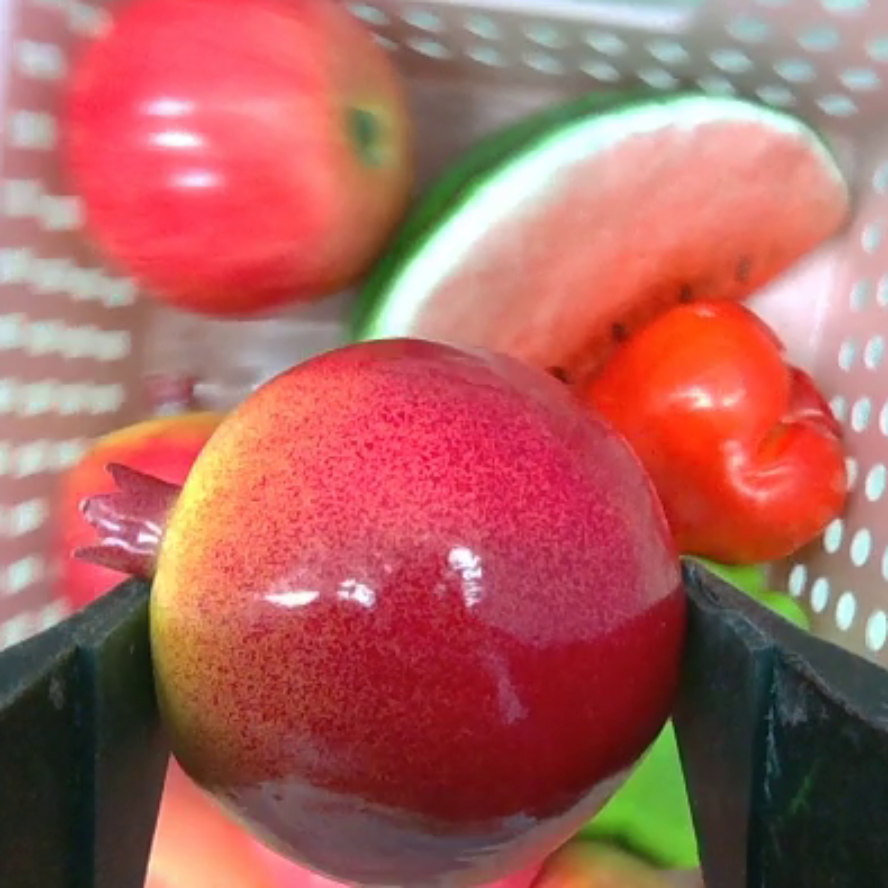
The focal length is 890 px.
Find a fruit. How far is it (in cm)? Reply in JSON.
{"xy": [234, 142], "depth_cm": 17.9}
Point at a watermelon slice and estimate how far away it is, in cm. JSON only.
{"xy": [605, 210], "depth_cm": 19.4}
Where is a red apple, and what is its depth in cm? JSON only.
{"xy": [160, 446], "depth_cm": 20.5}
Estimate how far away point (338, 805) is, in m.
0.10
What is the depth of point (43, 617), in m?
0.23
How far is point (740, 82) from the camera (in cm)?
21.1
